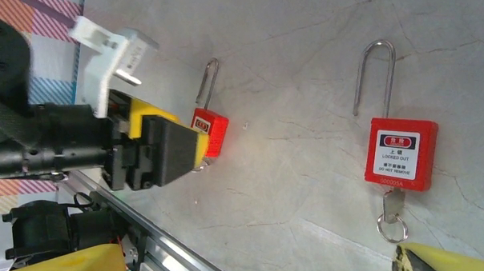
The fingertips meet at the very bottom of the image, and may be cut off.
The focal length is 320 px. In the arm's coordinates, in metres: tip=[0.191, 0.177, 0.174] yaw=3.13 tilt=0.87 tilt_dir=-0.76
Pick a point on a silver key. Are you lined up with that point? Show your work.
Silver key: pixel (390, 205)
Spot straight below the gripper: (412, 206)
Error right in the picture: about -0.012 m
Error up in the picture: about 0.001 m
Picture right, in the arm's axes = (cos(yaw), sin(yaw)) = (cos(3.13), sin(3.13)) = (-1.000, 0.012)
Picture up, in the arm's axes = (-sin(yaw), cos(yaw)) = (-0.012, -1.000)
Move = error right * picture right + error up * picture up = -0.012 * (-1.000, 0.012) + 0.001 * (-0.012, -1.000) = (0.012, -0.001) m
New position = tip + move = (0.191, 0.177) + (0.012, -0.001) = (0.203, 0.176) m
Distance to move = sqrt(0.012^2 + (-0.001)^2) = 0.012 m
Lined up (within 0.02 m)? 0.012 < 0.02, so yes
